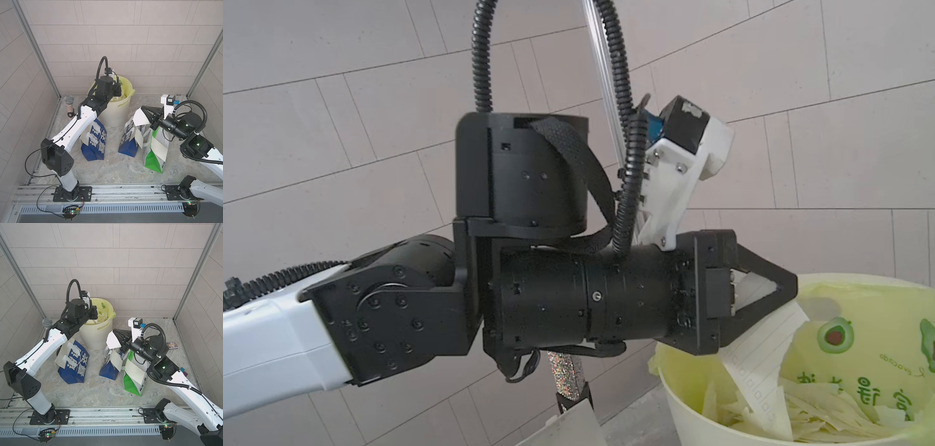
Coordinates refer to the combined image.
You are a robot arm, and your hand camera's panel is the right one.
<question>Guess how far pixel <523, 347> is from the lens. A rough figure will do. Say it as you would aloud.</question>
<answer>two hundred fifty-seven millimetres</answer>
<question>What's the camera's distance to pixel <857, 230>? A rough figure will do. Say it as you would aloud.</question>
<answer>five hundred thirty-three millimetres</answer>
<question>What depth does the camera see pixel <776, 311> at? A rough figure will do. Say it as you would aloud.</question>
<answer>three hundred one millimetres</answer>
<question>How far is pixel <506, 331> from where the picture was taken? A rough figure will do. Say it as you would aloud.</question>
<answer>two hundred forty-nine millimetres</answer>
<question>How far does the camera sit from pixel <783, 199>? A rough figure will do. Say it as you would aloud.</question>
<answer>six hundred eleven millimetres</answer>
<question>pixel <843, 314> vs pixel <330, 27>, which is further away</question>
<answer>pixel <330, 27></answer>
